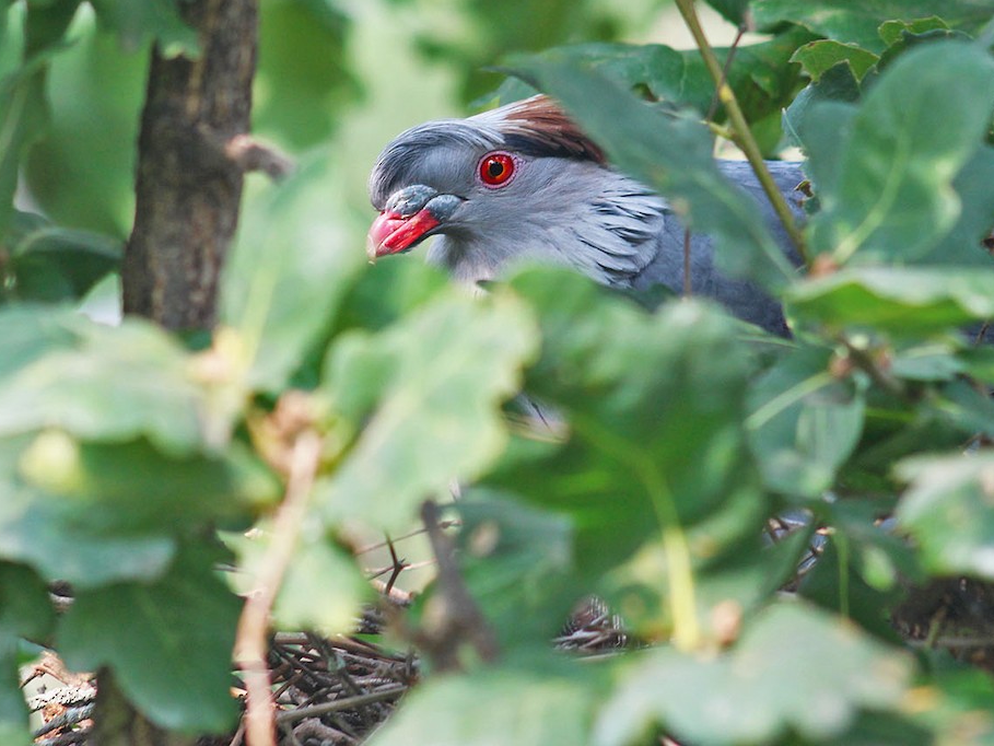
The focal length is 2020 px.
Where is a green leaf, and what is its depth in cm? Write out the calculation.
Location: (642, 449)
Endpoints: (579, 275), (689, 627)
Size in pixels = √((689 - 579)² + (627 - 275)²) = 369 px
Actual size ≈ 9.0 cm
Depth = focal length · actual size / size in pixels = 2020 · 9.0 / 369 = 49.3 cm
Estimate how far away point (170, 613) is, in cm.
52.3
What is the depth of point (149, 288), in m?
0.581
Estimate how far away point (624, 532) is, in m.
0.497
